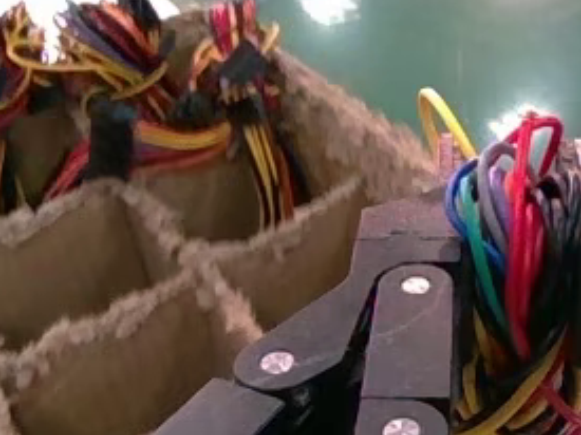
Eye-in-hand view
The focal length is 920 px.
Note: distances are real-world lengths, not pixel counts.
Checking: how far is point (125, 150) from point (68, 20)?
3.3 inches.

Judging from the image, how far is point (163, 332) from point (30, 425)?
2.5 inches.

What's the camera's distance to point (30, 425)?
15.9 inches.

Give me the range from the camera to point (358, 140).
17.4 inches.

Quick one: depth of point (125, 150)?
17.6 inches.

